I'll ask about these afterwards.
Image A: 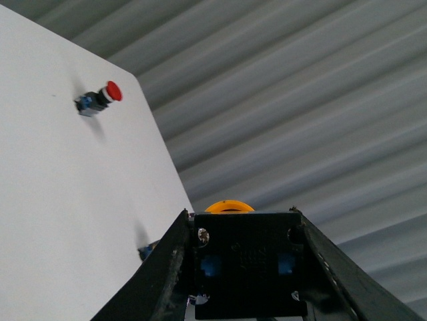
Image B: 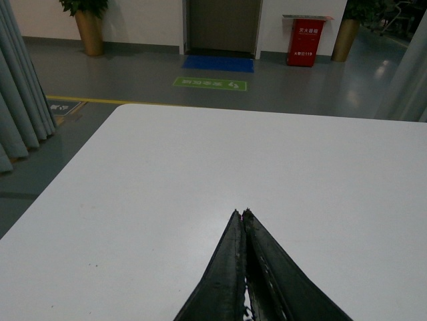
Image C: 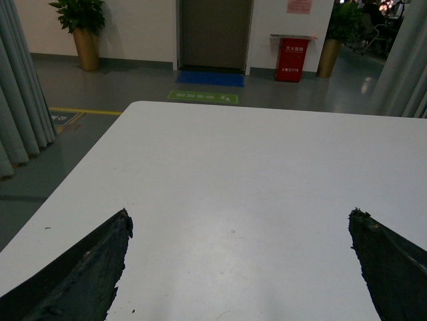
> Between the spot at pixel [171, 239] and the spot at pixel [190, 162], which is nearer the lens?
The spot at pixel [171, 239]
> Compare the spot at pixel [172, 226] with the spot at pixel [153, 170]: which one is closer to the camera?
The spot at pixel [172, 226]
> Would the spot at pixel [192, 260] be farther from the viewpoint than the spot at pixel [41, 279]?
Yes
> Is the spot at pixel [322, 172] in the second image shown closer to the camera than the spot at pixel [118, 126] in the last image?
Yes
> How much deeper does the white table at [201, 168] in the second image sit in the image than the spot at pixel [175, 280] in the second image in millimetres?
Roughly 171 mm
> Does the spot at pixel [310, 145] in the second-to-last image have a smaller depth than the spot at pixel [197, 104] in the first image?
Yes
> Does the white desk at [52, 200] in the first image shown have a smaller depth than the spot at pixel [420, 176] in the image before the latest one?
Yes
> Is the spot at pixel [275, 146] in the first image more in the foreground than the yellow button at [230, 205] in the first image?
No
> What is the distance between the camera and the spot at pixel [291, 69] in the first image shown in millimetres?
Roughly 921 mm
